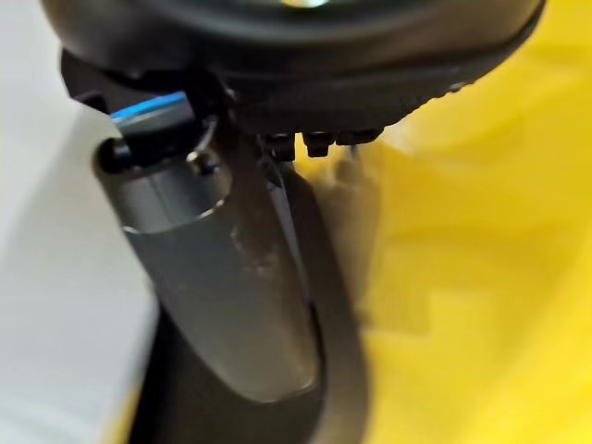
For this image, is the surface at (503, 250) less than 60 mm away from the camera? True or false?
false
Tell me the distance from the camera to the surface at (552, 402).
~114 mm
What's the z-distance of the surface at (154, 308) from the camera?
~193 mm
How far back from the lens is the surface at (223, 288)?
~67 mm
